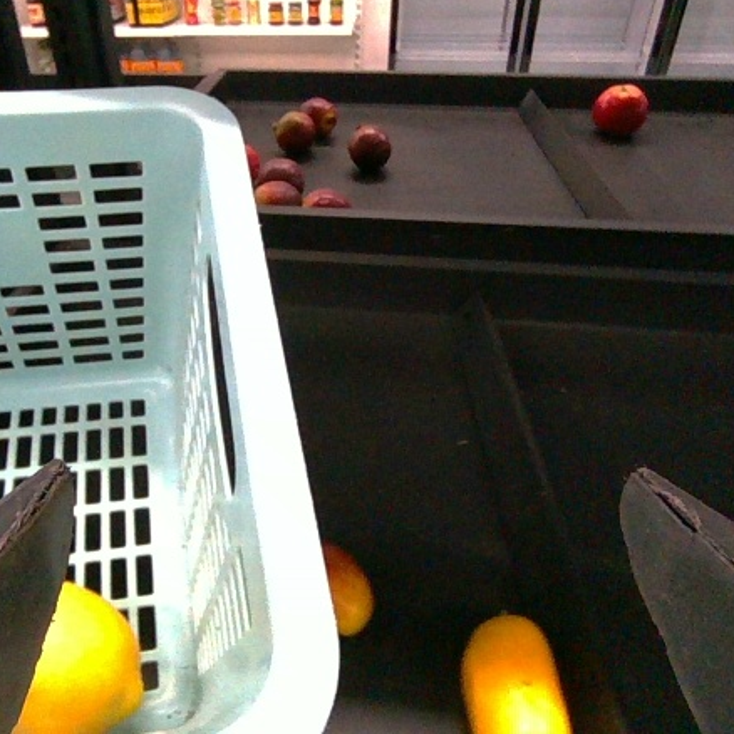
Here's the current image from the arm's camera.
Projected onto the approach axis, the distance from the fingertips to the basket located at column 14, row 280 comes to 9.6 inches.
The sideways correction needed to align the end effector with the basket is 6.1 inches left.
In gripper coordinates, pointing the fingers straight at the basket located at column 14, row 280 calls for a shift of 6.1 inches left and 3.1 inches down.
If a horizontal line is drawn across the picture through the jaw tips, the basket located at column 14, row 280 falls above it.
